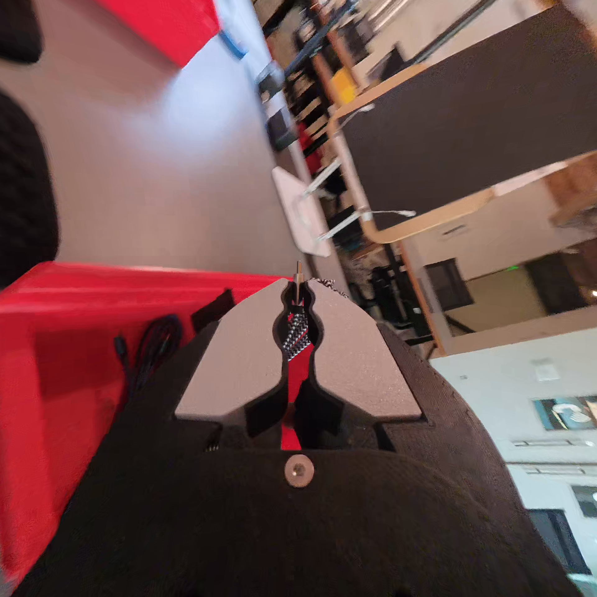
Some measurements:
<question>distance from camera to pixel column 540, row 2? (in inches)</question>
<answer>The z-distance from the camera to pixel column 540, row 2 is 131.6 in.</answer>
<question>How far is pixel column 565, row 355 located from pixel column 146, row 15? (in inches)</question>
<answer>Straight-line distance, pixel column 565, row 355 to pixel column 146, row 15: 199.5 in.</answer>
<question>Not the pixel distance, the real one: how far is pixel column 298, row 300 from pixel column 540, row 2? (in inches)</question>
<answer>The Euclidean distance from pixel column 298, row 300 to pixel column 540, row 2 measures 237.4 in.</answer>
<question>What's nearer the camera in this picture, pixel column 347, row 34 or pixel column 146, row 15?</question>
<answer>Weighing pixel column 347, row 34 against pixel column 146, row 15 for camera distance, the nearer is pixel column 146, row 15.</answer>
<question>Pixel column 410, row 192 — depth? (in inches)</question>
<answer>Relative to the camera, pixel column 410, row 192 sits at a depth of 19.6 in.</answer>
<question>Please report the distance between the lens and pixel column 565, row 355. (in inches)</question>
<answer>Pixel column 565, row 355 sits 134.6 in from the camera.</answer>
